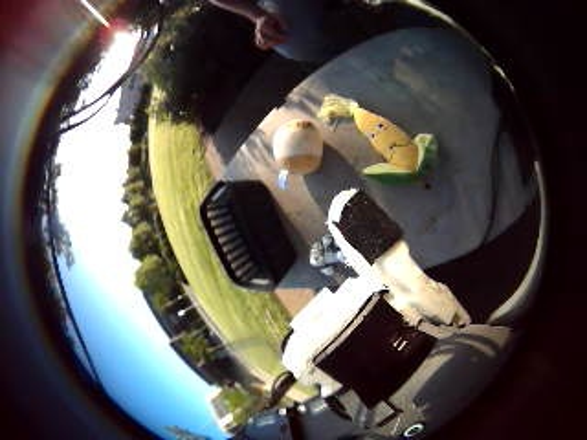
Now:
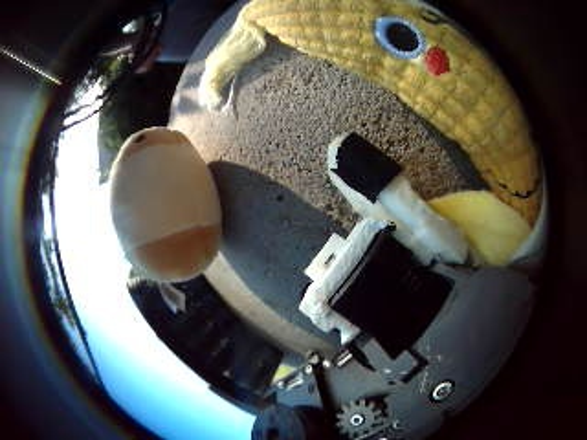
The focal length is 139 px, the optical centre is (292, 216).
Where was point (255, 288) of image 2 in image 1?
[313, 193]
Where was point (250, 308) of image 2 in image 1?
[299, 209]
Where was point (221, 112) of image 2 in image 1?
[327, 125]
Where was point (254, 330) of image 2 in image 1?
[286, 234]
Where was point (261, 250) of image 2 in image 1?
[326, 173]
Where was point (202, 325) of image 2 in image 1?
[264, 217]
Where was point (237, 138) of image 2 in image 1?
[332, 137]
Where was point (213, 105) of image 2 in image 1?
[325, 120]
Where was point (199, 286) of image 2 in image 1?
[266, 197]
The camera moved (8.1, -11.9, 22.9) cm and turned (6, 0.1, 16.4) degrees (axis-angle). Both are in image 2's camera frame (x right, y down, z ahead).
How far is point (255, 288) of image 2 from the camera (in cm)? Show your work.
In image 1: (313, 193)
Lens distortion: too large to triangulate
Depth ≈ 14.5 cm
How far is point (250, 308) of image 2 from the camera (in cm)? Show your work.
In image 1: (299, 209)
Lens distortion: too large to triangulate
Depth ≈ 17.9 cm
